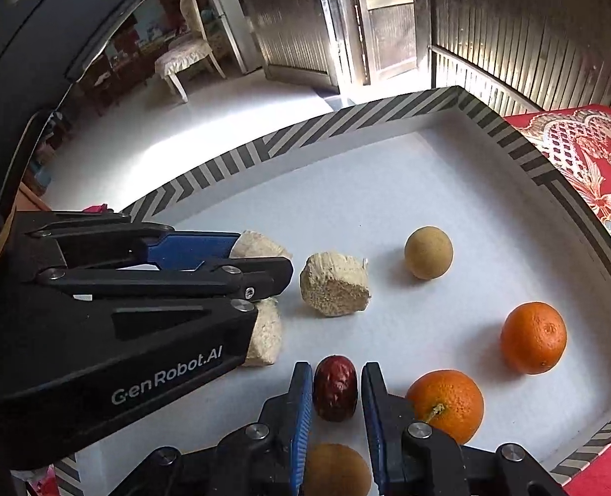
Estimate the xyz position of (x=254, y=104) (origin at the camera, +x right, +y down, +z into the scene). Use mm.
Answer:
(-357, -988, 1912)

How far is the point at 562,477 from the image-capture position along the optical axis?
5.5 cm

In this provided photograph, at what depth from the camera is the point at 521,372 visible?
3.91 inches

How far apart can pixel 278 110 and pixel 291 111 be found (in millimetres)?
96

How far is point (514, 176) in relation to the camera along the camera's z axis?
15.8 cm

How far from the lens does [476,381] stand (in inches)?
4.38

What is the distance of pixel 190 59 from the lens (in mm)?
2131

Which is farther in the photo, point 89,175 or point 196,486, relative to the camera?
point 89,175

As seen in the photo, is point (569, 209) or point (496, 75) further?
point (496, 75)

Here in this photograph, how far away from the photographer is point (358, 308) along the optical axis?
0.454 ft

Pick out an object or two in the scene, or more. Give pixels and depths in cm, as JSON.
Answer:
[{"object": "dark red date", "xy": [334, 387], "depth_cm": 10.7}]

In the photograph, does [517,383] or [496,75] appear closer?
[517,383]

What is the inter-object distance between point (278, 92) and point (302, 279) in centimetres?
212.8

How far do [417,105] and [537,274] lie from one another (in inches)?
5.39

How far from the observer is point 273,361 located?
133 millimetres

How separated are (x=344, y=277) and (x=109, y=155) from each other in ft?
9.561

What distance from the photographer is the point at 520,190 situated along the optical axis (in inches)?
6.05

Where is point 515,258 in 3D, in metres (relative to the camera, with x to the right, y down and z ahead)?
(0.113, 0.001, 0.138)
